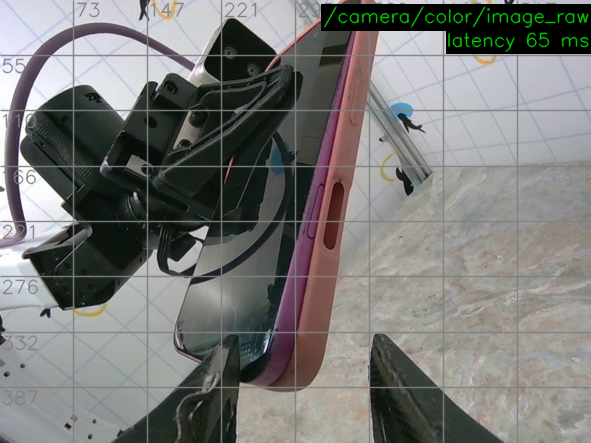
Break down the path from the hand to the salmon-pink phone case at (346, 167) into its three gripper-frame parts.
right: 1.2cm, up: 3.9cm, forward: 3.9cm
